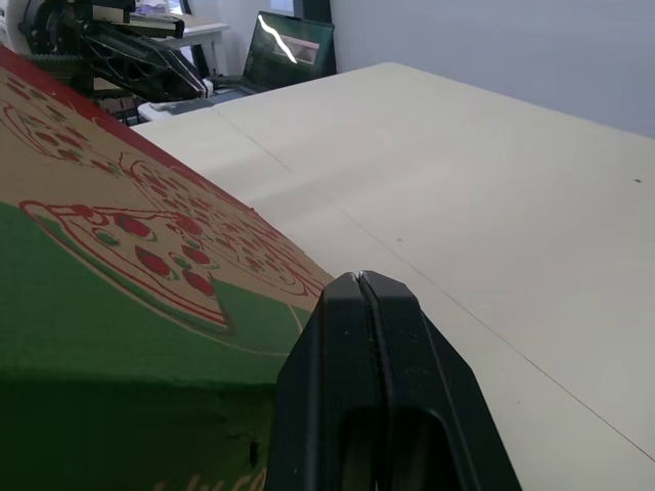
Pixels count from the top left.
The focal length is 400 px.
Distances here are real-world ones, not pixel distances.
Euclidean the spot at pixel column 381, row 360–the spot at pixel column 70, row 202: 8.2 centimetres
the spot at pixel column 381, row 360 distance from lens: 6.3 centimetres
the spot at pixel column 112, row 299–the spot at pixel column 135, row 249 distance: 2.8 centimetres
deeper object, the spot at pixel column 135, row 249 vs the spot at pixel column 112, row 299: the spot at pixel column 135, row 249
